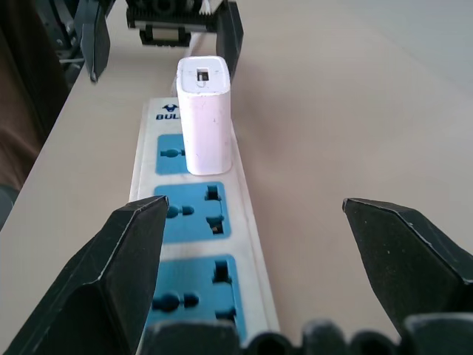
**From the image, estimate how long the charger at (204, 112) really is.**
57 mm

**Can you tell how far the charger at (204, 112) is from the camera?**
124 mm

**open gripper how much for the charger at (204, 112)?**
22 mm

